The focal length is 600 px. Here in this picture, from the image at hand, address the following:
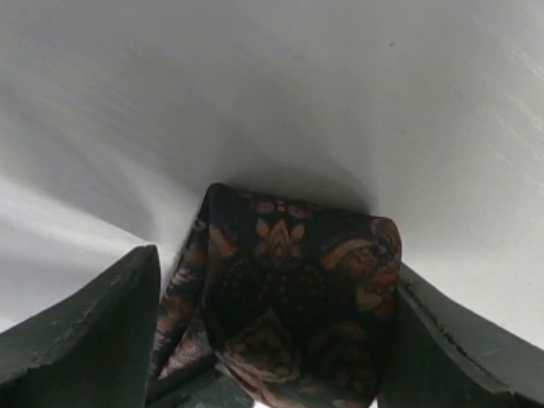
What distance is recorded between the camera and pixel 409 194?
13.6 centimetres

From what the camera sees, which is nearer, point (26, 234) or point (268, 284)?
point (268, 284)

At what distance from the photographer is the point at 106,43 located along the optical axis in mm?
119

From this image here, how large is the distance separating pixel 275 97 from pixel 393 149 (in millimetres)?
28

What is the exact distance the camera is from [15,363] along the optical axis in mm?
78

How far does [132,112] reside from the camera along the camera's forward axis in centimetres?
13.1

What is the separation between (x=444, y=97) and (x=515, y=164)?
24 mm

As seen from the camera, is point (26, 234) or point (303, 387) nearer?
point (303, 387)

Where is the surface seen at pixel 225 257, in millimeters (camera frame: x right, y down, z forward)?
(-9, 12, 124)

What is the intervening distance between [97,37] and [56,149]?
36 millimetres

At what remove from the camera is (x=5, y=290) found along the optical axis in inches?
7.71

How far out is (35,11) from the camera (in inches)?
4.52

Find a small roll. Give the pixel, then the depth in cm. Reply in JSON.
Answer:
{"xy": [293, 317], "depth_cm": 12.3}

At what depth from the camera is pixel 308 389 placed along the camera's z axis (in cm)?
12.5

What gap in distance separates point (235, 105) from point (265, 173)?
2.0 centimetres

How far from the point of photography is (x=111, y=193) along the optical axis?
0.15m

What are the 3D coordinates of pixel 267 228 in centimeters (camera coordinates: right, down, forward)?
(0.0, 0.5, 12.4)
